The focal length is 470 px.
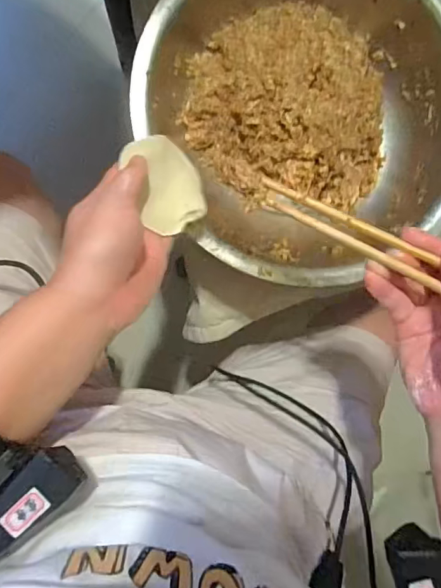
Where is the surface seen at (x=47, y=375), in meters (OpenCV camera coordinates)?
(-0.101, 0.046, 0.279)

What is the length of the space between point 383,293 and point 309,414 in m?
0.236

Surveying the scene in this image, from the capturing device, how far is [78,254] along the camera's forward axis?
0.287 metres

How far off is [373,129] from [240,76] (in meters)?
0.157

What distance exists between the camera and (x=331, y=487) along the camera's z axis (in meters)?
0.491

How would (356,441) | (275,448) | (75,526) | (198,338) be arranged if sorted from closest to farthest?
(75,526)
(275,448)
(356,441)
(198,338)

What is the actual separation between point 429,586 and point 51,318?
285 mm

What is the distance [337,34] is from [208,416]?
1.405 feet

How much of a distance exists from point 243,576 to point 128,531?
0.072m

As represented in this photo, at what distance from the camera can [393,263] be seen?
12.83 inches

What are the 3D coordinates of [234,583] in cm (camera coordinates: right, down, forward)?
(0.8, 16.0, 27.8)

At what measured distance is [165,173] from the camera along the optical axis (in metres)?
0.368

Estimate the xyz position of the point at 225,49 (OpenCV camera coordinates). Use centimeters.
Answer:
(0.6, -26.3, 47.8)

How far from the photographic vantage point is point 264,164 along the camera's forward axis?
1.661 ft

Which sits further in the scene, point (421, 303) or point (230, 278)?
point (230, 278)

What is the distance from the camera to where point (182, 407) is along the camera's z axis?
45.3cm

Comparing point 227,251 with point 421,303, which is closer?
point 421,303

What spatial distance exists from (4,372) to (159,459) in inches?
5.44

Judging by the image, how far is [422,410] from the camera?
0.326 metres

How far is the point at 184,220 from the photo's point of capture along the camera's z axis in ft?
1.228

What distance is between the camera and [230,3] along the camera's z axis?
18.93 inches

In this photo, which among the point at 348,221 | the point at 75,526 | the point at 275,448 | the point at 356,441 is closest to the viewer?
the point at 75,526

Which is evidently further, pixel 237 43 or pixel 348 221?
pixel 237 43
